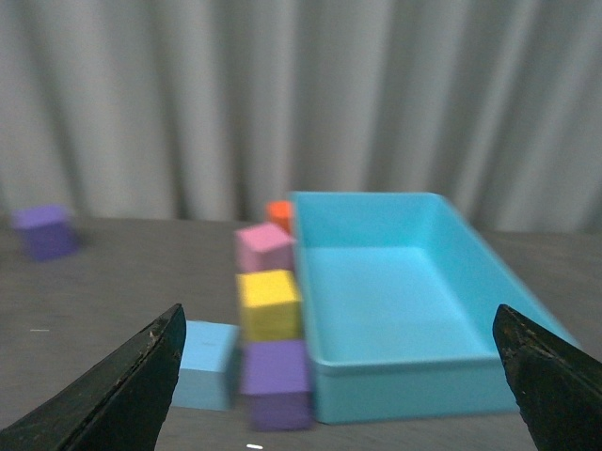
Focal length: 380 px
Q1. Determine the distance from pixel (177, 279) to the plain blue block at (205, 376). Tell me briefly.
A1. About 226 mm, straight-line.

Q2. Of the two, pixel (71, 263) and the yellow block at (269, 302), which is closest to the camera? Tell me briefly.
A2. the yellow block at (269, 302)

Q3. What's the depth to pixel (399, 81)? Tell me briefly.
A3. It's about 635 mm away.

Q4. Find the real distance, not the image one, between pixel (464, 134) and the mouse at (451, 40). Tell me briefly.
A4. I can't see the mouse here.

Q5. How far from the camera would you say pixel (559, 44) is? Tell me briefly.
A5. Around 589 mm.

